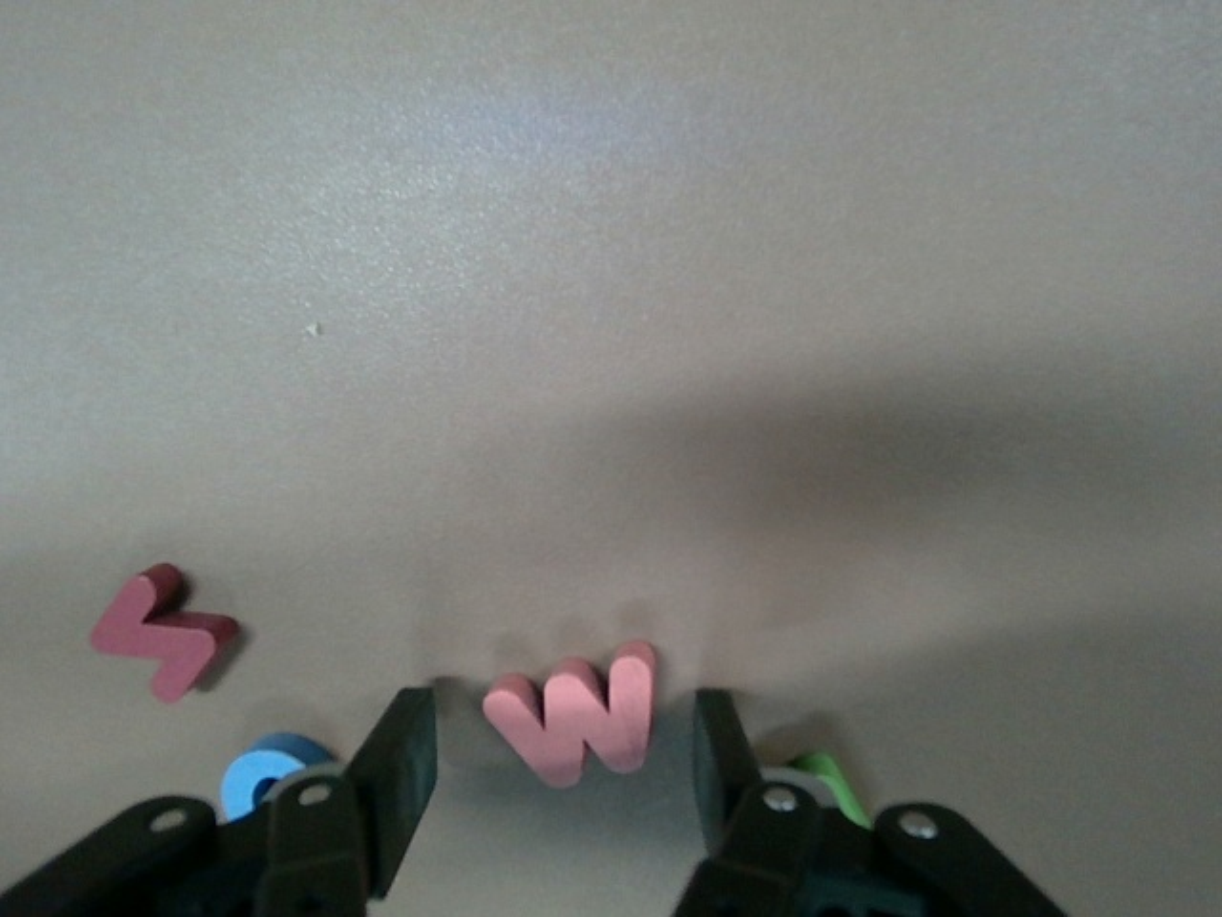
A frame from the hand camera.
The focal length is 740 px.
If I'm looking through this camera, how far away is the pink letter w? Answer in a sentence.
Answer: Along the camera's viewing axis, the pink letter w is 15.0cm out.
